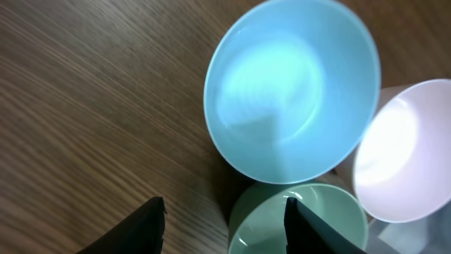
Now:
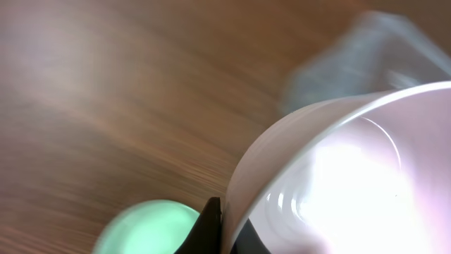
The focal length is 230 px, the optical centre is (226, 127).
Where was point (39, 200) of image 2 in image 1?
[166, 147]
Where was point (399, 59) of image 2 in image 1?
out of view
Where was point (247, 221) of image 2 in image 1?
on the gripper
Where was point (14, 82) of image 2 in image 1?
out of view
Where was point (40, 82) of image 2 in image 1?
out of view
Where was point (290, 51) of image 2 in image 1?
out of view
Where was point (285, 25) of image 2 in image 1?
out of view
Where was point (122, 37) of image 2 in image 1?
out of view
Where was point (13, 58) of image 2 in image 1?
out of view
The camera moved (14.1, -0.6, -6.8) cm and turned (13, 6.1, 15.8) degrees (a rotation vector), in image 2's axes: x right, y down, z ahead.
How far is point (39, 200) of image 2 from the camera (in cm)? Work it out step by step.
Match in image 1: (166, 147)
Lens distortion: small
Corrected for the turn = (166, 147) rotated by (-13, -6.1, -15.8) degrees = (151, 224)
Disparity in x = 151 - 39 = 112 px
Pixels from centre = 151 - 226 = -75 px
Depth = (focal length × move right - pixels from centre × move ahead) / disparity = (230 × 14.1 - (-75) × (-6.8)) / 112 = (3243 - 510) / 112 = 2733 / 112 = 24.4 cm
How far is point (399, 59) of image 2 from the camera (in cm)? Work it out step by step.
Match in image 1: out of view, so can't triangulate
Depth ≈ 42.2 cm
